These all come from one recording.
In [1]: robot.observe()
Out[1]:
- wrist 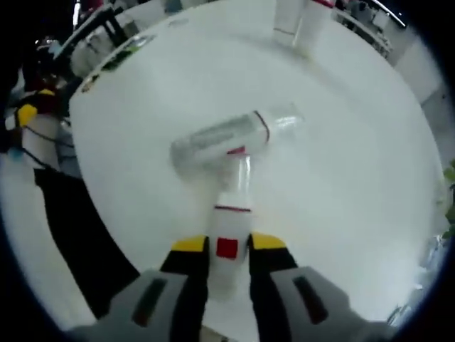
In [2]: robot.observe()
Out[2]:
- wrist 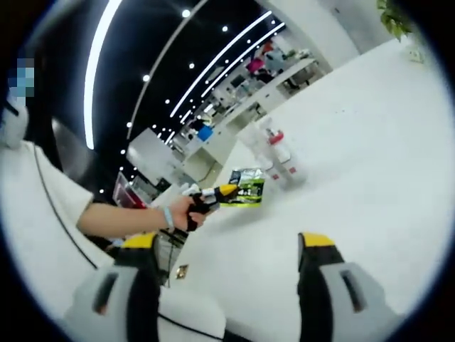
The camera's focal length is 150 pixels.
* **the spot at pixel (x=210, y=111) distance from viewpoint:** 5.181 meters
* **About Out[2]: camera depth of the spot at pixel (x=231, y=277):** 0.274 meters
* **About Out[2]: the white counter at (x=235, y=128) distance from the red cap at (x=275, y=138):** 2.636 meters
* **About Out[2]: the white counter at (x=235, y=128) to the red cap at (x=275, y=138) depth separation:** 2.531 meters
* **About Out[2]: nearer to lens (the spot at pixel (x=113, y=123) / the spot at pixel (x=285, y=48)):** the spot at pixel (x=113, y=123)
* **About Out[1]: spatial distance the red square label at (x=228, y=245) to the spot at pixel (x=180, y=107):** 0.152 meters
